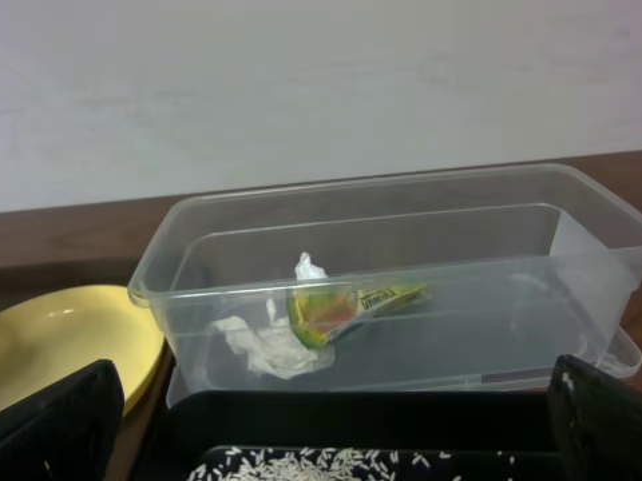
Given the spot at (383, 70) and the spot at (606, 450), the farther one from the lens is the spot at (383, 70).
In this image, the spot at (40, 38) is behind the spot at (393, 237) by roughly 14.6 centimetres.
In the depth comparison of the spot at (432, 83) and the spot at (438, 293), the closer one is the spot at (438, 293).
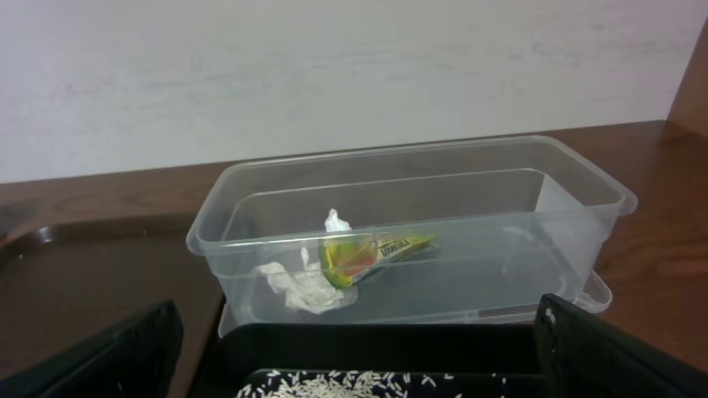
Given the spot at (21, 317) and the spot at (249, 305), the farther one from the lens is the spot at (21, 317).
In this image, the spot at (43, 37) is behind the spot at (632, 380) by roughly 45.8 centimetres.
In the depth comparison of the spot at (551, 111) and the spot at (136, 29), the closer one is the spot at (136, 29).
